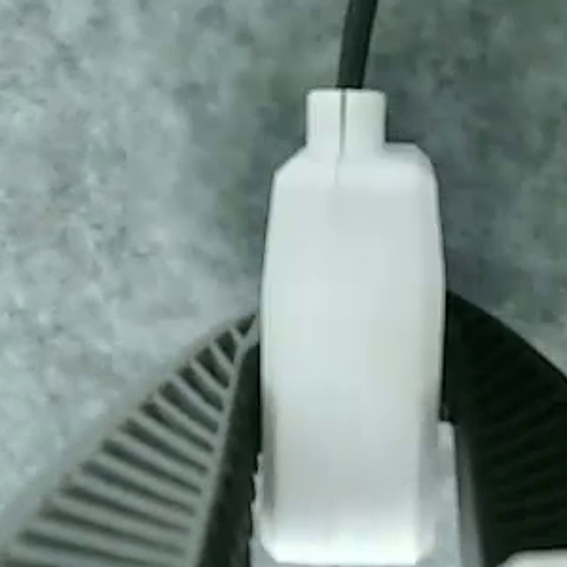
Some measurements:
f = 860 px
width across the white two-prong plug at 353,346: 2.1 centimetres
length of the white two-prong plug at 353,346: 5.6 centimetres
